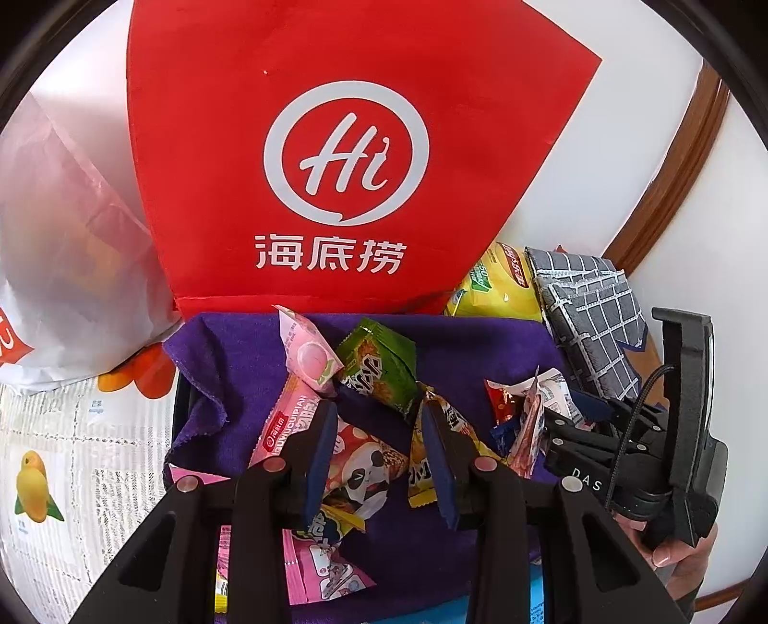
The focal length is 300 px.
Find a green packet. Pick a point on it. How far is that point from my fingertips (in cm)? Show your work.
Where the fingertips would meet: at (378, 410), depth ≈ 13.1 cm
Green packet: at (377, 358), depth ≈ 18.4 cm
Forward = object depth - fingertip depth = 18.4 - 13.1 = 5.3 cm
Right of the fingertips ≈ -0.1 cm
Down from the fingertips ≈ -1.9 cm
Total distance = √(forward² + right² + down²) = √(5.3² + (-0.1)² + (-1.9)²) = 5.6 cm
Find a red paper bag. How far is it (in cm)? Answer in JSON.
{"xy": [326, 157], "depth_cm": 12.4}
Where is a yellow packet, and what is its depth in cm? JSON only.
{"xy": [497, 287], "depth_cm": 28.2}
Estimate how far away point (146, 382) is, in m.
0.18
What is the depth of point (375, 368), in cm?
18.8
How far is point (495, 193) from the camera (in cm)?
15.6
